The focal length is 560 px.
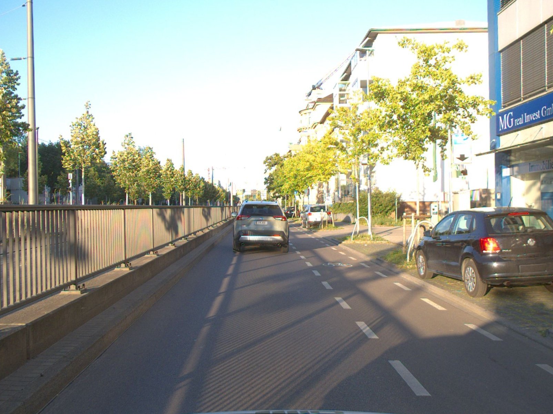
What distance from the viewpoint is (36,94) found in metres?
23.5

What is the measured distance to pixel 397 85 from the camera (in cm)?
1579

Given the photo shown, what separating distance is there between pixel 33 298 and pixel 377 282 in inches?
300

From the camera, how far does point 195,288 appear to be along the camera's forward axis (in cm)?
1021

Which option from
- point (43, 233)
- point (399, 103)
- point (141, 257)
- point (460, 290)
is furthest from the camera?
point (399, 103)

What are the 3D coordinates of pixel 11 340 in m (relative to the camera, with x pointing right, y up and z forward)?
(-2.14, -1.03, 4.48)

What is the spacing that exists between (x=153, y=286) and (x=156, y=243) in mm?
2422

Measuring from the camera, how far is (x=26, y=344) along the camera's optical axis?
4744mm

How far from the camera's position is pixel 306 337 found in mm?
6670

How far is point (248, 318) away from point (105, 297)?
1909mm

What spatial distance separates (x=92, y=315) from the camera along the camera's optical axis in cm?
671

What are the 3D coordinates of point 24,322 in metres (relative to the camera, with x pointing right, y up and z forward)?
(-2.23, -0.97, 4.92)

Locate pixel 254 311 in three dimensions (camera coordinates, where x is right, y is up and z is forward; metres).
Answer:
(-0.32, -1.45, 8.16)

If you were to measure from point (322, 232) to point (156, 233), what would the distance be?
2124cm

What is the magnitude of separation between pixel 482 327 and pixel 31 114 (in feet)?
69.4

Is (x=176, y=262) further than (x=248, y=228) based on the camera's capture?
No

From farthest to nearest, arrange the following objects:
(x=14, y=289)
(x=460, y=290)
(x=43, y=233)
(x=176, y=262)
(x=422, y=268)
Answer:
(x=176, y=262) > (x=422, y=268) > (x=460, y=290) > (x=43, y=233) > (x=14, y=289)

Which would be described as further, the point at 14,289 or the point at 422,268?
the point at 422,268

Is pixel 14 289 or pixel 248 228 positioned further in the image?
pixel 248 228

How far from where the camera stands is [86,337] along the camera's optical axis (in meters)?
5.73

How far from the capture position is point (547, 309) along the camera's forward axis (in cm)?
824

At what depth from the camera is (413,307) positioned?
874 centimetres

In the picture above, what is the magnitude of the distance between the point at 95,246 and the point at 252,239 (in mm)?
9980
